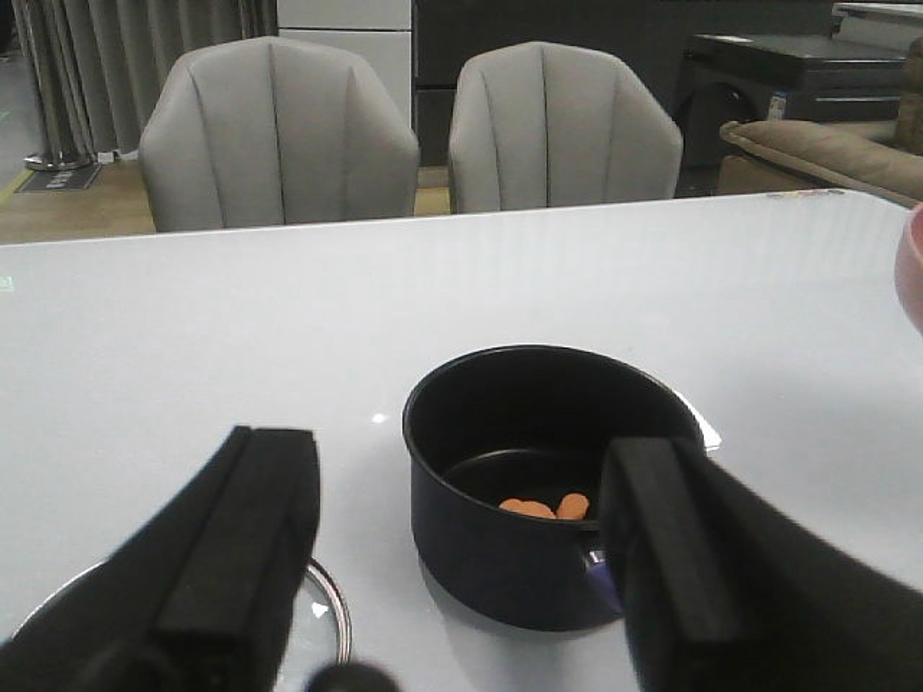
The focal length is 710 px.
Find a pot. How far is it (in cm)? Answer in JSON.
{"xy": [508, 421], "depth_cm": 49.5}
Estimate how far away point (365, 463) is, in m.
0.50
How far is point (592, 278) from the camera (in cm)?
79.5
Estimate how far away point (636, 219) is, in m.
0.97
